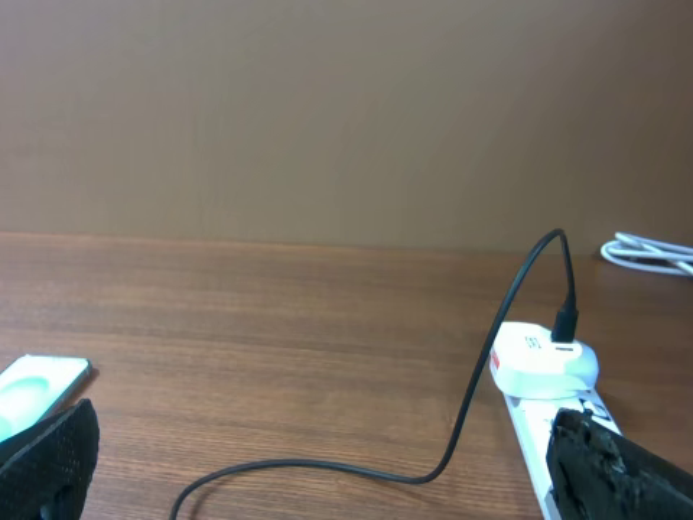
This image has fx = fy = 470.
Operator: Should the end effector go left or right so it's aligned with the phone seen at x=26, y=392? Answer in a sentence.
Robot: The phone seen at x=26, y=392 is positioned to the gripper's left.
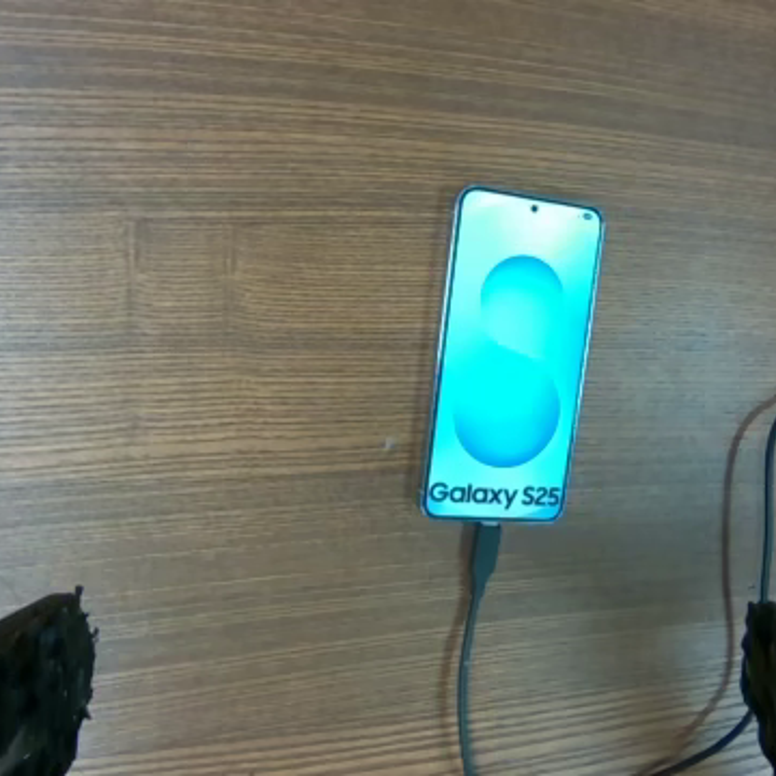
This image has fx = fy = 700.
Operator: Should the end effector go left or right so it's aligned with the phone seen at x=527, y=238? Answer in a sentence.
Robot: The phone seen at x=527, y=238 is positioned to the gripper's right.
